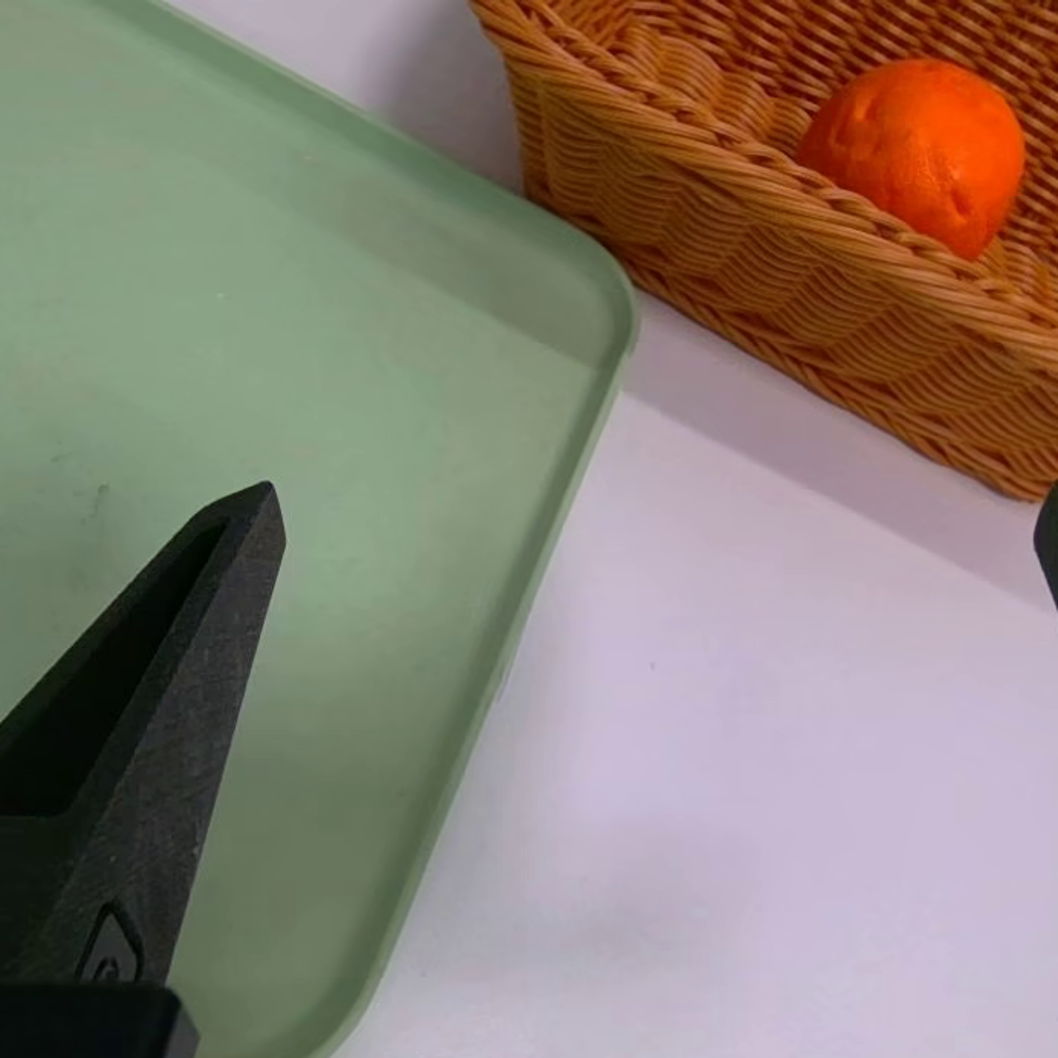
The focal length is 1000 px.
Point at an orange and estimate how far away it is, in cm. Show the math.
Position in the image: (911, 139)
Opposite edges: (839, 90), (1016, 193)
Apparent size = sqrt((1016 - 839)^2 + (193 - 90)^2) = 205 px
Physical size ≈ 6.5 cm
Depth = focal length * physical size / apparent size = 1000 * 6.5 / 205 = 31.7 cm
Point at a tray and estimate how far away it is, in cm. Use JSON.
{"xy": [29, 280], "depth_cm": 26.3}
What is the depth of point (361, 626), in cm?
25.4
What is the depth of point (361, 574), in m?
0.260
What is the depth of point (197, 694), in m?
0.090
